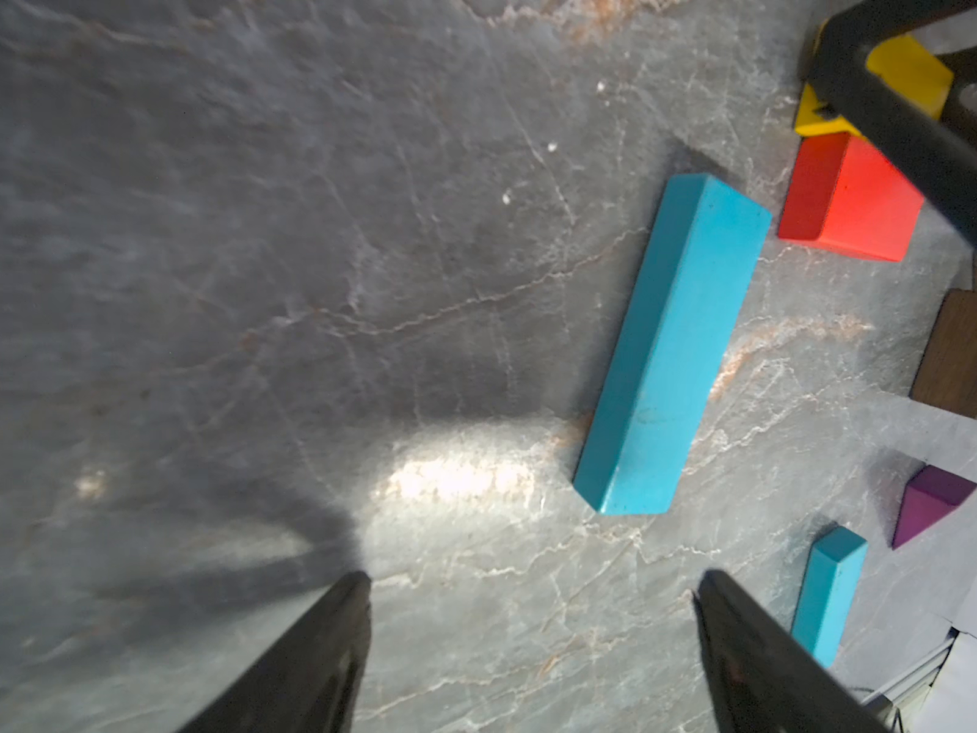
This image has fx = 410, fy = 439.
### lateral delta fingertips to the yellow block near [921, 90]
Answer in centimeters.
right 12.6 centimeters

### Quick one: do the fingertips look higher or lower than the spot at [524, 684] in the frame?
higher

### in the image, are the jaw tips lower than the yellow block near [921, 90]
yes

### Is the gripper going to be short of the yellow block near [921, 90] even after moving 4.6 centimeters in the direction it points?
yes

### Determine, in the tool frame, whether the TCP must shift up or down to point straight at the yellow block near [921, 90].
up

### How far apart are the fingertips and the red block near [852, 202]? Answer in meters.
approximately 0.147 meters

